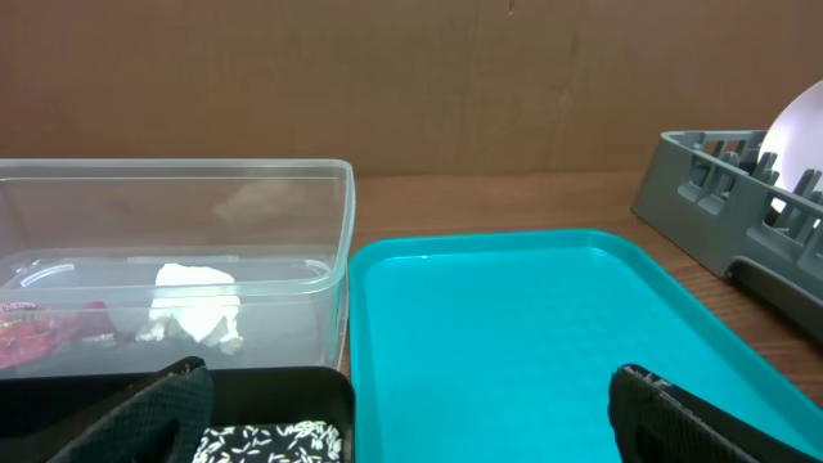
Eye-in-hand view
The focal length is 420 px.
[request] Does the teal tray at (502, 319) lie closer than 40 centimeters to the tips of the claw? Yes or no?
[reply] Yes
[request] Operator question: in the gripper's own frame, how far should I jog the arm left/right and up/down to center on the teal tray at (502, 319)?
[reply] Right 7.6 centimeters, down 15.0 centimeters
